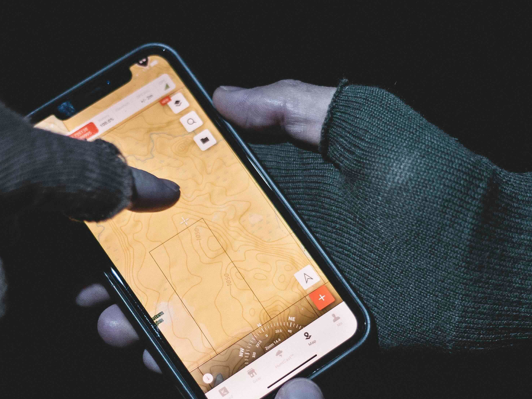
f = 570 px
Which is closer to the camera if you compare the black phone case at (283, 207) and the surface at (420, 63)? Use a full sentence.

Between the black phone case at (283, 207) and the surface at (420, 63), the lens is nearest to the black phone case at (283, 207).

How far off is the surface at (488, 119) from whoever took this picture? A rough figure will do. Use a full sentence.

The surface at (488, 119) lies at roughly 26 centimetres from the camera.

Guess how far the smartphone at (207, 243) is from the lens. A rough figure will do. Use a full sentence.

By my estimate, the smartphone at (207, 243) is 21 centimetres from the camera.

